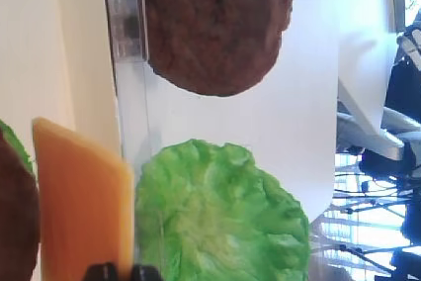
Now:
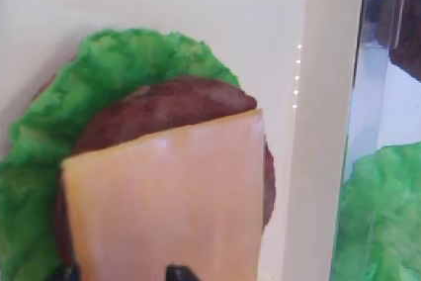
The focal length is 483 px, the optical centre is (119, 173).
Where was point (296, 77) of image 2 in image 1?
[68, 95]
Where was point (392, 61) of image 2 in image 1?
[155, 71]
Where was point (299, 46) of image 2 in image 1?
[64, 66]
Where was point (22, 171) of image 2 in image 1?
out of view
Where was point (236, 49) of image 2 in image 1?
out of view
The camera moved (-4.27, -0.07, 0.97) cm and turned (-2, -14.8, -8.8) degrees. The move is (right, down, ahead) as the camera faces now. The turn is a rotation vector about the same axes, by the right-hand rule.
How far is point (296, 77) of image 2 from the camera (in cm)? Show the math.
Match in image 1: (68, 95)
Lens distortion: small
Without the rotation = (68, 95) rotated by (2, 14.8, 8.8) degrees = (207, 79)
Shift in x = 207 - 296 = -89 px
Pixels from centre = 207 - 119 = 88 px
Depth = (focal length * move right - pixels from centre * move ahead) / shift = (483 * (-4.27) - 88 * 0.97) / (-89) = (-2062.41 - 85.36) / (-89) = -2147.77 / (-89) = 24.1 cm
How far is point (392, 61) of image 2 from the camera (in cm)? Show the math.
Match in image 1: (155, 71)
Lens distortion: small
Without the rotation = (155, 71) rotated by (2, 14.8, 8.8) degrees = (304, 64)
Shift in x = 304 - 392 = -88 px
Pixels from centre = 304 - 119 = 185 px
Depth = (focal length * move right - pixels from centre * move ahead) / shift = (483 * (-4.27) - 185 * 0.97) / (-88) = (-2062.41 - 179.45) / (-88) = -2241.86 / (-88) = 25.5 cm
